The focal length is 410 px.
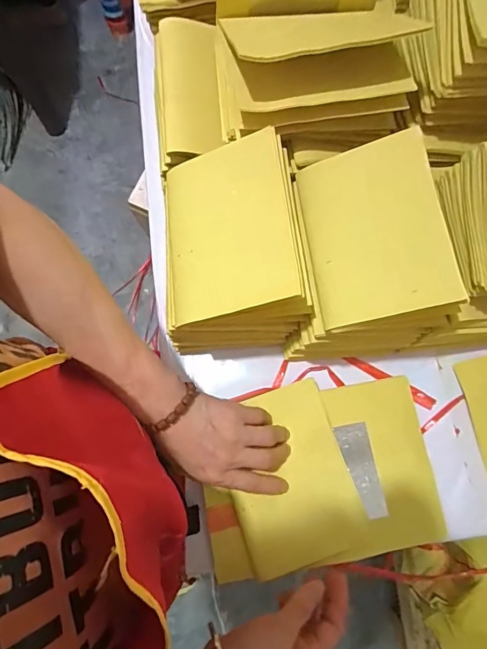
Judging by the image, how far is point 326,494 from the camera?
40.0 centimetres

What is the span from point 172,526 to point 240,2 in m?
0.450

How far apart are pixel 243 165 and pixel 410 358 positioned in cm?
26.8

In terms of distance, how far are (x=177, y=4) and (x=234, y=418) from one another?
0.475m

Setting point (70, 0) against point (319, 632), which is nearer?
point (319, 632)

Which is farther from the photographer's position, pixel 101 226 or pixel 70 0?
pixel 70 0

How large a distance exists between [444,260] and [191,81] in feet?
1.066

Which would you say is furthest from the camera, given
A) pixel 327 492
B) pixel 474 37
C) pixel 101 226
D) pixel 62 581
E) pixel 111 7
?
pixel 111 7

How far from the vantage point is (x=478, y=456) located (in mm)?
430

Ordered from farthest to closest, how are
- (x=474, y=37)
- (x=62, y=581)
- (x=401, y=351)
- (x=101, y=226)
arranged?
(x=101, y=226)
(x=401, y=351)
(x=474, y=37)
(x=62, y=581)

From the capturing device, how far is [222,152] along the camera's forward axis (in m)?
0.379

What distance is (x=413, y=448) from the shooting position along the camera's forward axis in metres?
0.422

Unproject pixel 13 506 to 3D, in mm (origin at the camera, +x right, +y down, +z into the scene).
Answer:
(-96, 76, 173)

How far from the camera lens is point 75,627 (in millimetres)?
181

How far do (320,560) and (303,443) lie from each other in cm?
10.5

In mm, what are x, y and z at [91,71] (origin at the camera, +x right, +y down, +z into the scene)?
(-618, -1033, 1685)

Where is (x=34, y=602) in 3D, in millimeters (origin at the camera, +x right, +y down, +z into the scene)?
(-85, 113, 168)

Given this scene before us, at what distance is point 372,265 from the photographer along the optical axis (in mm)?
347

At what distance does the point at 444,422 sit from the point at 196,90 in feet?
1.464

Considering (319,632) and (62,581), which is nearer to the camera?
(62,581)

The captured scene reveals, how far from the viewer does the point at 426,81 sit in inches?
15.05

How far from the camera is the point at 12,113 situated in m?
1.532

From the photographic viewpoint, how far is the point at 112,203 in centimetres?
149.4
